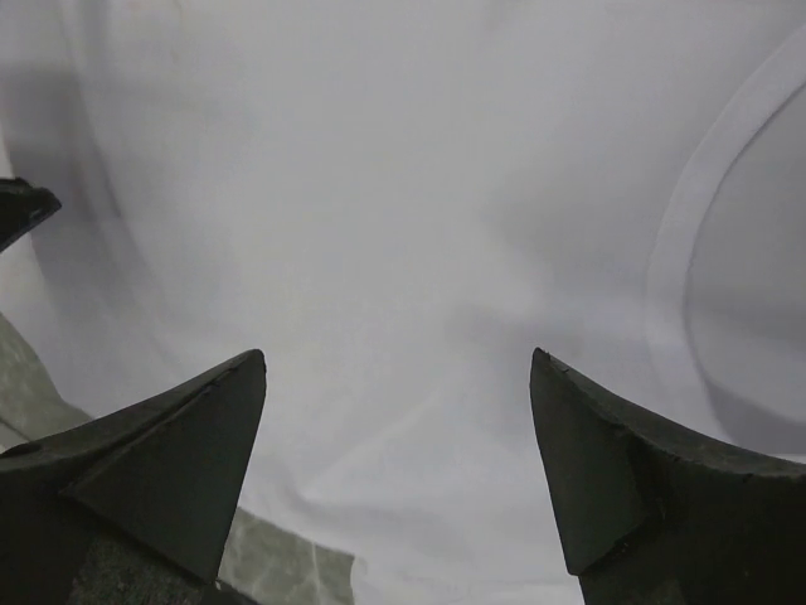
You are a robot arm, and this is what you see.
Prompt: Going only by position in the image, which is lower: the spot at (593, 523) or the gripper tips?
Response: The spot at (593, 523).

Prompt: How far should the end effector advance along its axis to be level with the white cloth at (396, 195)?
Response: Approximately 0.110 m.

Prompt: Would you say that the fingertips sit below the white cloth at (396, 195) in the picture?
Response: Yep.

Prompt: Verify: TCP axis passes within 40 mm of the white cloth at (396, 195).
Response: Yep.

